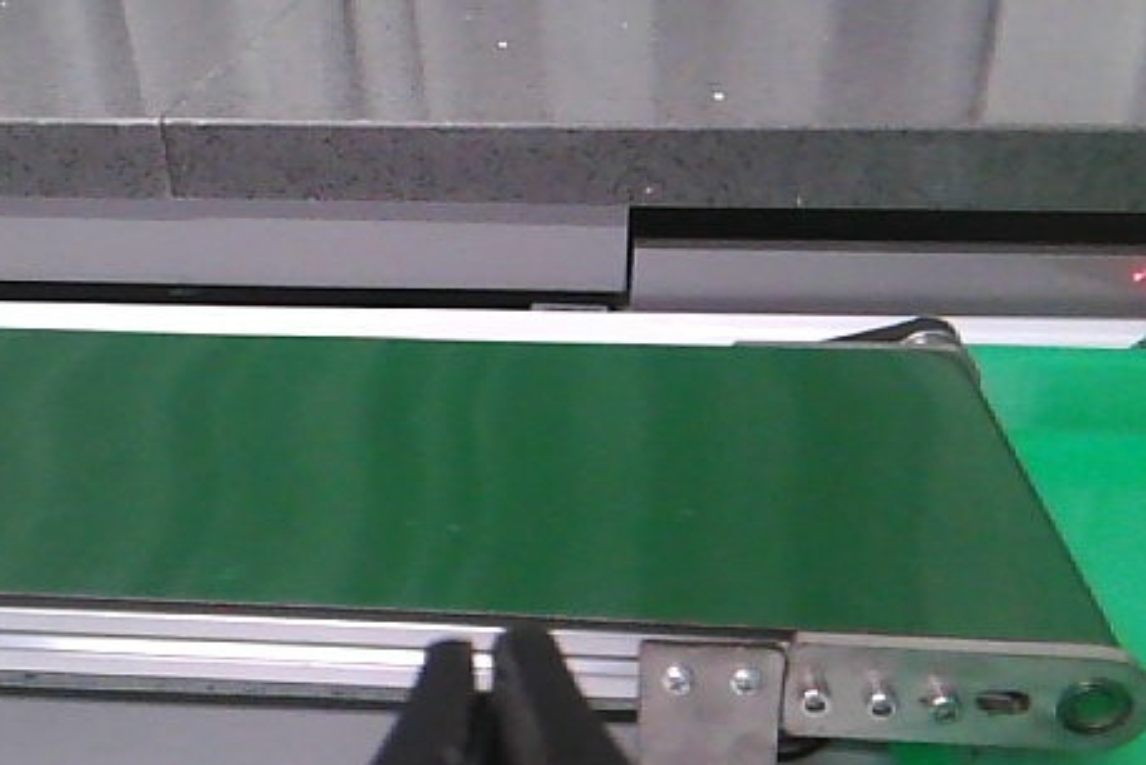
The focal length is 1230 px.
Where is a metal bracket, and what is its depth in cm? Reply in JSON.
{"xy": [705, 696], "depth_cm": 29.7}
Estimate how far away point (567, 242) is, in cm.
61.1
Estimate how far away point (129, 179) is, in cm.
60.0
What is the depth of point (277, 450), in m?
0.370
